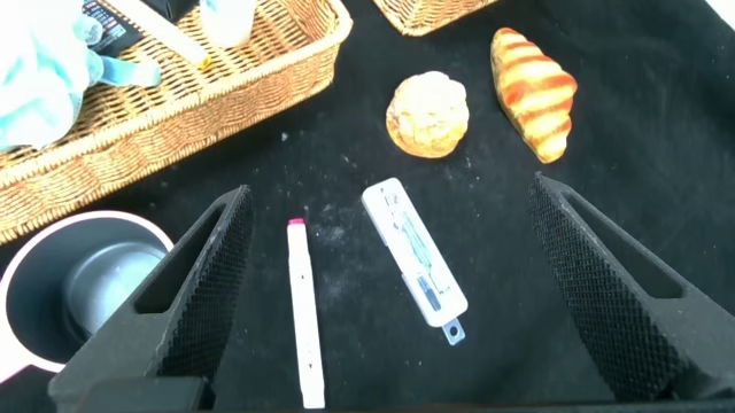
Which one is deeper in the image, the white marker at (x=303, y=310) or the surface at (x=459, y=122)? surface at (x=459, y=122)
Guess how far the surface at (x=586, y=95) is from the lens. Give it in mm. 440
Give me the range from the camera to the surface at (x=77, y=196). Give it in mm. 250
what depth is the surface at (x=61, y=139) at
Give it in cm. 26.1
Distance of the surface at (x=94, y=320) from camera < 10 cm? nope
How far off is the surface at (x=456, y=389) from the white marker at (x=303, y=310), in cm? 13.6
